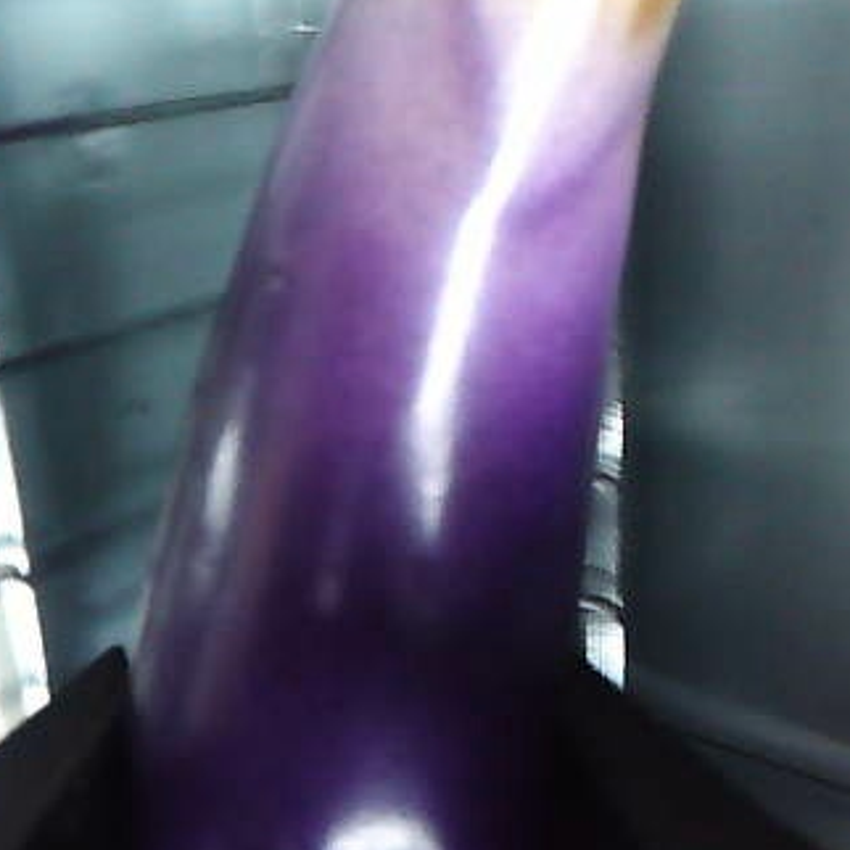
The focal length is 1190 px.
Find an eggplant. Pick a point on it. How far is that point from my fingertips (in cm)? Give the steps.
Where the fingertips would meet: pixel (331, 680), depth ≈ 12.3 cm
Eggplant: pixel (407, 560), depth ≈ 8.9 cm
Ahead = object depth − fingertip depth = 8.9 − 12.3 = -3.4 cm
Right of the fingertips ≈ 0.5 cm
Down from the fingertips ≈ -1.7 cm
Straight-line distance = √(ahead² + right² + down²) = √((-3.4)² + 0.5² + (-1.7)²) = 3.8 cm
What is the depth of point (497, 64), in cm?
9.0
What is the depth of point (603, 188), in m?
0.09
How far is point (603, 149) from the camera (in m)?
0.09
